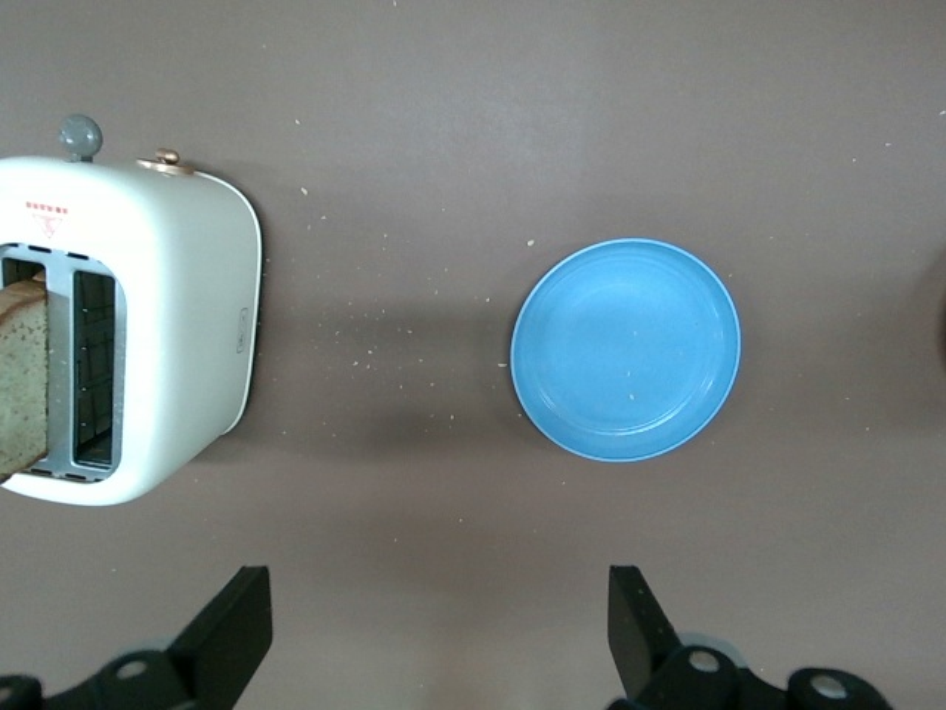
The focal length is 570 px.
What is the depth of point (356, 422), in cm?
53.4
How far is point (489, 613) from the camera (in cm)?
58.9
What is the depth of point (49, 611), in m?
0.589
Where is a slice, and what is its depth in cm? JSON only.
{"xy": [24, 321], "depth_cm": 32.9}
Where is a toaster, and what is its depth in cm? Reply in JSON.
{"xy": [145, 247], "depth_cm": 33.5}
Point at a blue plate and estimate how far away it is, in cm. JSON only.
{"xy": [625, 355], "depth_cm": 51.3}
